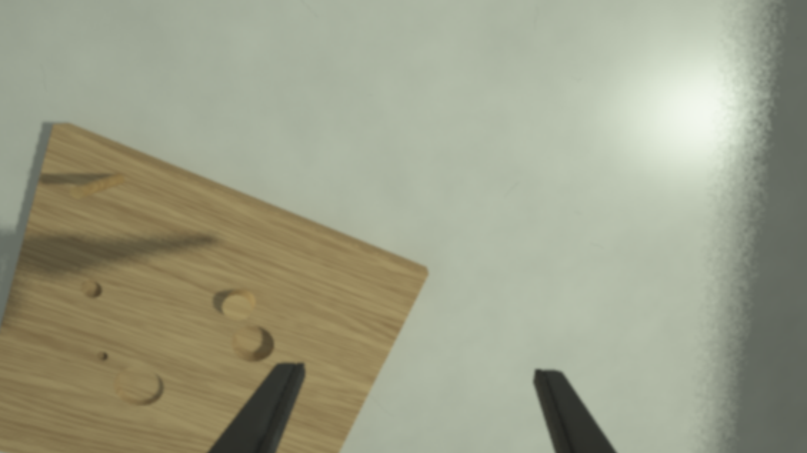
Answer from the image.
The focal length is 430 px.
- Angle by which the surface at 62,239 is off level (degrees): 0
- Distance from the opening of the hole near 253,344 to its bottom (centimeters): 0.9
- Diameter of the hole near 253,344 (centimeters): 2.4
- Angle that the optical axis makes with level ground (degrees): 73
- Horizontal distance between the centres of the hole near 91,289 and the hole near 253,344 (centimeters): 8.7
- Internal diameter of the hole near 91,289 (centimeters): 1.0
